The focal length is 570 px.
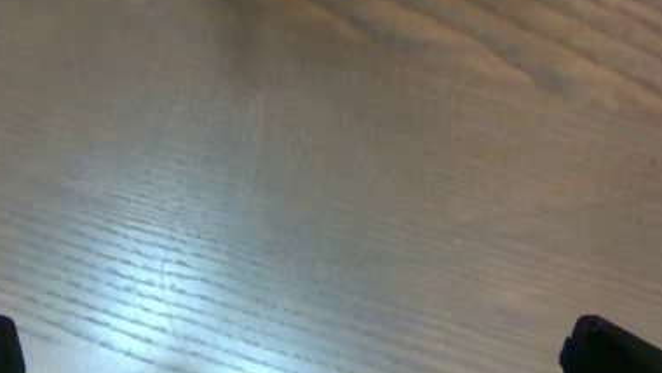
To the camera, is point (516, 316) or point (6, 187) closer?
point (6, 187)

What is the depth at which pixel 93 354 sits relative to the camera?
0.884 ft

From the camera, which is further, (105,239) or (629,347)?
(105,239)

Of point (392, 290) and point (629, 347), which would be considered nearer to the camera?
point (629, 347)

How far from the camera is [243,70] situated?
0.258 metres

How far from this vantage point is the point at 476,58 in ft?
0.898

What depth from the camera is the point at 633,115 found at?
11.44 inches

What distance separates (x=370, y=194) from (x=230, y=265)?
7.5 cm

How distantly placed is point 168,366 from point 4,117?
0.463ft

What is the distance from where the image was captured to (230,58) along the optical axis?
0.257m

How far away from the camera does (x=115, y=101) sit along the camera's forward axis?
9.91 inches

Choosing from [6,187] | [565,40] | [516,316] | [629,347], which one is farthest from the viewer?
[516,316]

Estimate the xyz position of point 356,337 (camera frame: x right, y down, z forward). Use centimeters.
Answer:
(1.2, 7.4, 28.8)

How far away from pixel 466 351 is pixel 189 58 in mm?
200

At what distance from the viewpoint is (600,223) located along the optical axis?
29.8 cm

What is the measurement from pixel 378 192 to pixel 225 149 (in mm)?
77

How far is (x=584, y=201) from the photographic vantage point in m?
0.294

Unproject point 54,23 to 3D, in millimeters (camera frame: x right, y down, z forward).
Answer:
(-125, -74, 242)

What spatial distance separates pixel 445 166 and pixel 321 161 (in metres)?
0.061

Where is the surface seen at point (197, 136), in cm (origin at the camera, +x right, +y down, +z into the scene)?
(-6.3, -2.3, 26.0)

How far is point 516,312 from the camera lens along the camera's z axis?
11.78 inches

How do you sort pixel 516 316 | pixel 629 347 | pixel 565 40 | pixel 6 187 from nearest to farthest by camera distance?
pixel 629 347, pixel 6 187, pixel 565 40, pixel 516 316

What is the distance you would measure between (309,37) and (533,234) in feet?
0.488
